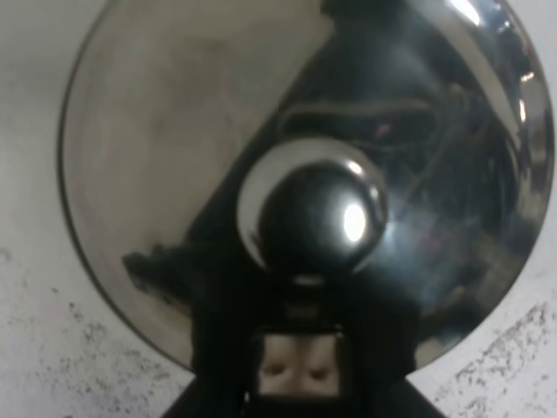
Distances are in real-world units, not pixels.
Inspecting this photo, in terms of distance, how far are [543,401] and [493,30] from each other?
123mm

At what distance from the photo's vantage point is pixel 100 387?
0.190 meters

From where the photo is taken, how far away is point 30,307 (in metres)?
0.184

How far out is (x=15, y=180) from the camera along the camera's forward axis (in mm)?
173

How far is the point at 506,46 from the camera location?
5.93 inches

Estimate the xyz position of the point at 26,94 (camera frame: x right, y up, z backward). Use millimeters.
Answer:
(-78, 35, -166)

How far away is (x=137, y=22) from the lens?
154mm

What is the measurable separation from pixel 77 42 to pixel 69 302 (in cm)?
8.6

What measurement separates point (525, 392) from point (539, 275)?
0.042 metres

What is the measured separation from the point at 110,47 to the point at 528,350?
16.4 cm

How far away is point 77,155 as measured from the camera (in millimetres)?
162

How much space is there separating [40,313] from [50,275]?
0.048ft

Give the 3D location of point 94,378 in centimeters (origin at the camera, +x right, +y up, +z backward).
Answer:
(-6.5, -6.1, -18.9)

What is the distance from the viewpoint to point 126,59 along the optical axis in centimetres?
15.5

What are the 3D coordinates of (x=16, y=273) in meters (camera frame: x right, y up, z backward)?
(-0.089, -0.023, -0.181)

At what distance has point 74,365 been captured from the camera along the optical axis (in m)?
0.188

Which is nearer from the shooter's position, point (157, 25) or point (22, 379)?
point (157, 25)

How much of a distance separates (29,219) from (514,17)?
0.532 feet

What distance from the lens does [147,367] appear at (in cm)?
18.7
